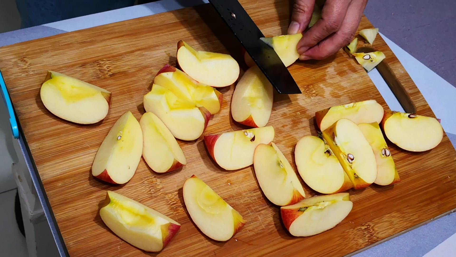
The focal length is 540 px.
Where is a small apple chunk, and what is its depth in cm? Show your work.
Pixel: (137, 222)
Endpoints: (103, 205), (170, 240)
Apparent size = sqrt((170 - 103)^2 + (240 - 205)^2) = 76 px
True size ≈ 6.8 cm
Distance = focal length * true size / apparent size = 540 * 6.8 / 76 = 48.3 cm
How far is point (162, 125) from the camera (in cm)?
54.5
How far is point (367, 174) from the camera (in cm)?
55.6
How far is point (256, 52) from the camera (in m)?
0.59
